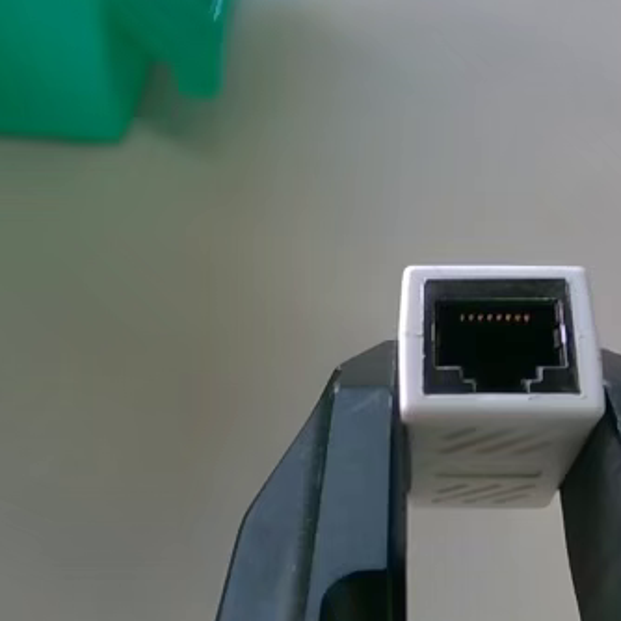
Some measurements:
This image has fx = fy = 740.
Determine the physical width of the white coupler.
2.1 centimetres, roughly.

